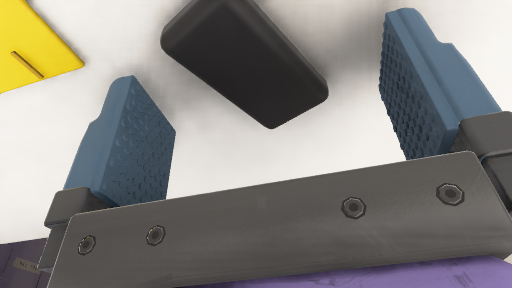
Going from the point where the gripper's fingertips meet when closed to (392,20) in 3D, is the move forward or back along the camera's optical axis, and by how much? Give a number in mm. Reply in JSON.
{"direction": "back", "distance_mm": 27}

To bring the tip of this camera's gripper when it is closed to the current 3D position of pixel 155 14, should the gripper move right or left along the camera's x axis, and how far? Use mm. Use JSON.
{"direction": "left", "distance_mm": 39}

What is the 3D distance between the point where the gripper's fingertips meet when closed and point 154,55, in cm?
4.6

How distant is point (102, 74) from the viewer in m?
0.14

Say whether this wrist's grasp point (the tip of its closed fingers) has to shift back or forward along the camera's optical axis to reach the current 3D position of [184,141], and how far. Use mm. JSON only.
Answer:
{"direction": "forward", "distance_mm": 48}

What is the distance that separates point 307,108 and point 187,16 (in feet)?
0.21

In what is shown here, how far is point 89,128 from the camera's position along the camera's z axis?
10.9 centimetres

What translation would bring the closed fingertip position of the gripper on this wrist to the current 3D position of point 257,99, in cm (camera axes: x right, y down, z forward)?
(-0.2, 0.7, 0.3)

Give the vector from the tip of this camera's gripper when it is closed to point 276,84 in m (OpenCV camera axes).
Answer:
(0.006, 0.002, -0.003)

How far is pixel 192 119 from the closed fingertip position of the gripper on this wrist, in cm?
5.0

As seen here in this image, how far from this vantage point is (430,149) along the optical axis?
86mm

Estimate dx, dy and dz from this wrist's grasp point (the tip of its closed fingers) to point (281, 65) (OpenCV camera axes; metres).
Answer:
(0.007, -0.004, -0.011)

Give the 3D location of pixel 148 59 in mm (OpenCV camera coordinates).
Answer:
(-45, -36, 130)

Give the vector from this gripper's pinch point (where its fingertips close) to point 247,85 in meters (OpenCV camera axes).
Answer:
(-0.006, 0.002, -0.003)

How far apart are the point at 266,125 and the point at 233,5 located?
0.06 metres

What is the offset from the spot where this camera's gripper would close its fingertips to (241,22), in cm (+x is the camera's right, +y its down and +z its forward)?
(-0.7, -1.5, -2.6)

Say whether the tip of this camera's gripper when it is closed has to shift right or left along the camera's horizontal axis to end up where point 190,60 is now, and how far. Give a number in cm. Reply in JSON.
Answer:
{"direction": "left", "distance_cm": 2.7}

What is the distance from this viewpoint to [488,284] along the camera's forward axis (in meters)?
0.05

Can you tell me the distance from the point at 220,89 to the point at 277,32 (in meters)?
0.03

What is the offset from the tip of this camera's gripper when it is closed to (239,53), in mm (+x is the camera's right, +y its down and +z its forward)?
(-8, -7, -16)
